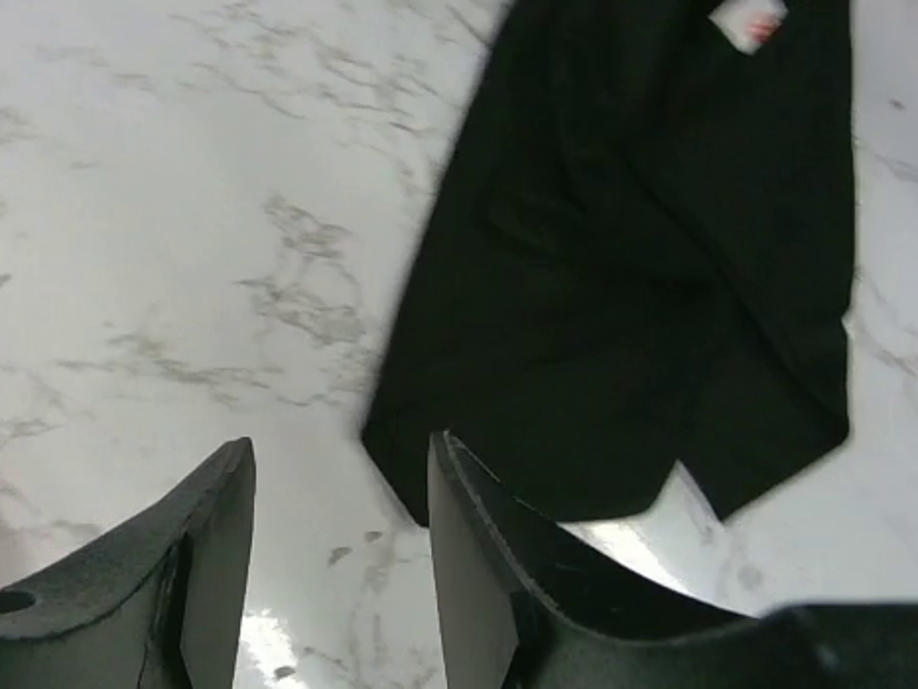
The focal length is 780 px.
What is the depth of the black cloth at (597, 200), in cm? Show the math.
Real span ≈ 23.2 cm
Edges: (441, 190), (853, 218)
Span in pixels = √((853 − 441)² + (218 − 190)²) = 413 px
Depth = focal length × real span ÷ span in pixels = 780 × 23.2 ÷ 413 = 43.8 cm
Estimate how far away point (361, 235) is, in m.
0.42
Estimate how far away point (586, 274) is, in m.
0.42
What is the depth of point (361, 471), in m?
0.40
